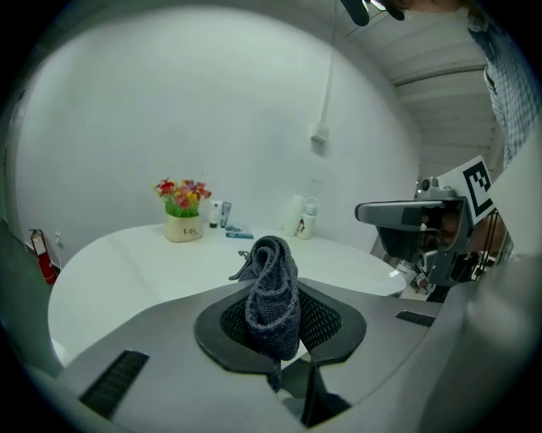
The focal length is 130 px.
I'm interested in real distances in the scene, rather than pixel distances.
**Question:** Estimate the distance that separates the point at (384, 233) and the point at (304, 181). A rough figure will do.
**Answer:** 0.57 metres

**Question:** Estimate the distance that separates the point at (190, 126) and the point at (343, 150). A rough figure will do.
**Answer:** 0.84 metres

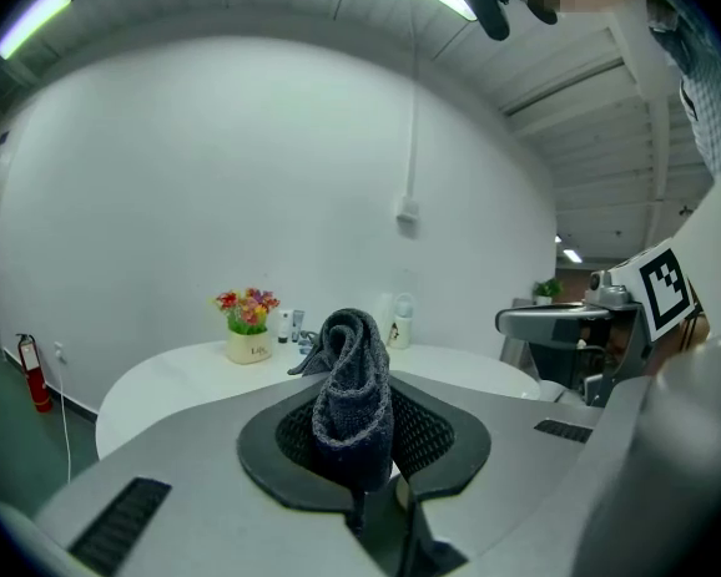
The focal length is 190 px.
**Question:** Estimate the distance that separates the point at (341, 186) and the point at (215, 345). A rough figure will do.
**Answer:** 0.71 metres

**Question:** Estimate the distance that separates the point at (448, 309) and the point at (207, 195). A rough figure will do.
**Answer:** 1.17 metres

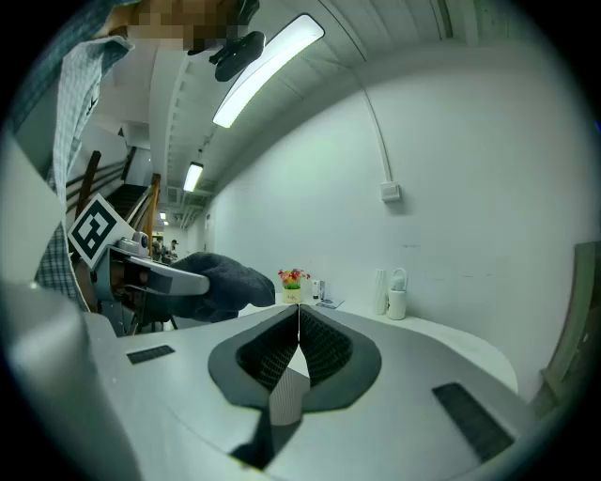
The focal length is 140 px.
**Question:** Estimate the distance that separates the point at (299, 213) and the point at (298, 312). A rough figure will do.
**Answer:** 0.98 metres

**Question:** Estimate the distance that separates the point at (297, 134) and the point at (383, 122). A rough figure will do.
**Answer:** 0.77 metres

